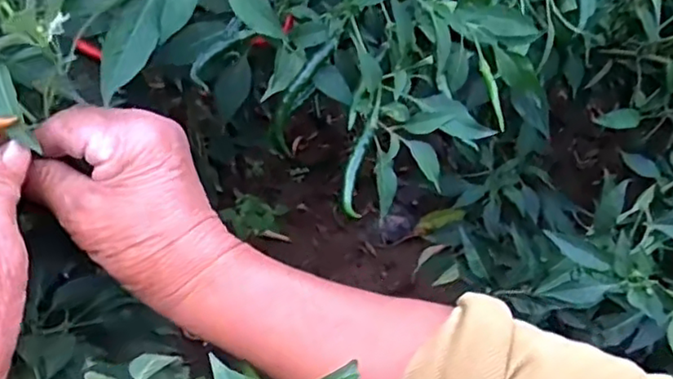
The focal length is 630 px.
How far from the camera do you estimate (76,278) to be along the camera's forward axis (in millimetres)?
355

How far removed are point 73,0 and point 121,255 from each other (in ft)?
0.404

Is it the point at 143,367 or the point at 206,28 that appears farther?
the point at 206,28

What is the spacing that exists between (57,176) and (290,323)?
13.3 cm

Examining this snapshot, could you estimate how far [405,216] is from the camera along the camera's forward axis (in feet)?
3.246

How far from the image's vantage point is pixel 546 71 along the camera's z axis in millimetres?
537

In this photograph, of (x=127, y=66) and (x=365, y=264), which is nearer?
(x=127, y=66)

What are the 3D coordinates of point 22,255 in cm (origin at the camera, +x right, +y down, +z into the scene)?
(-12.6, 2.6, 25.9)

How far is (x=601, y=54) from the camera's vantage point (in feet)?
2.038

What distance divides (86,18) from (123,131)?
6.0cm

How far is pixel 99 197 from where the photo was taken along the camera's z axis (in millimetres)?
302

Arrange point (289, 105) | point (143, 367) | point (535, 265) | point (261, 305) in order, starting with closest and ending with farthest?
point (143, 367) < point (261, 305) < point (289, 105) < point (535, 265)

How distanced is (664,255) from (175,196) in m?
0.412

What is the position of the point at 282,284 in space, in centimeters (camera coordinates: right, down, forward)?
(-2.5, 4.4, 29.7)

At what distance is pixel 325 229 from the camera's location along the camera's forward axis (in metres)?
0.989

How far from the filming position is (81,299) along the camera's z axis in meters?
0.353

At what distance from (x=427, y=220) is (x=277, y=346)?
394 millimetres

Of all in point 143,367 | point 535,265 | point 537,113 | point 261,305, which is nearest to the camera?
point 143,367

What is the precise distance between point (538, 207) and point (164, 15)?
0.397m

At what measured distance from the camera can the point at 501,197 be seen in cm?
59.6

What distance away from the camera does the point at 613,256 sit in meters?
0.386

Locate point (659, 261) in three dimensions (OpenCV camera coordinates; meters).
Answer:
(0.271, 0.060, 0.525)
